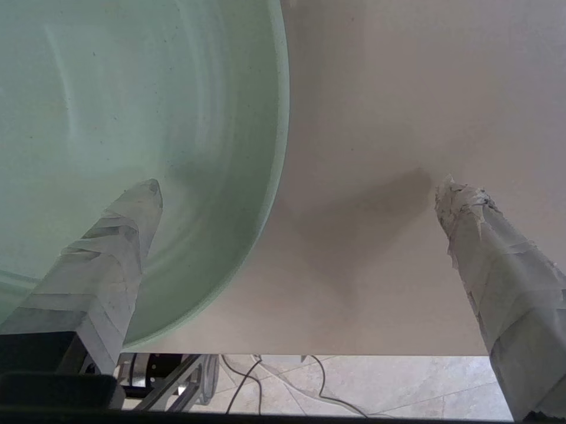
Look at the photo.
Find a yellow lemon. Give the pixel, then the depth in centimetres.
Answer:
I don't see a yellow lemon.
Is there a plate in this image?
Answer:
Yes.
